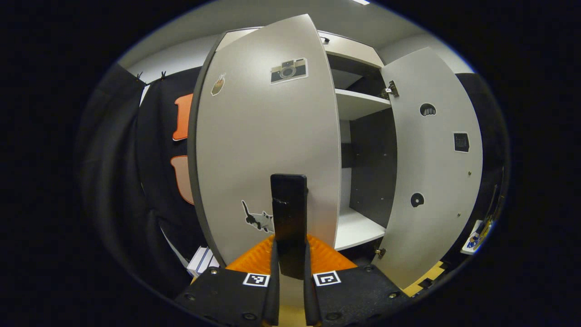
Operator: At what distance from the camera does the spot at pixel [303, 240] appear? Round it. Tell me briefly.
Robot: 0.09 meters.
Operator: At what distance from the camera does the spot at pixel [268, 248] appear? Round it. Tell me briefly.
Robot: 0.09 meters.
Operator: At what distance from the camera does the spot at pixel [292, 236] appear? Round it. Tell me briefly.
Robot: 0.10 meters.
